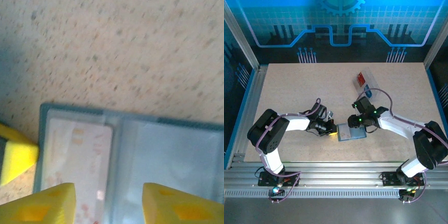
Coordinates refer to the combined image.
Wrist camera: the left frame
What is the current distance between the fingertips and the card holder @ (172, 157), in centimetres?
6.7
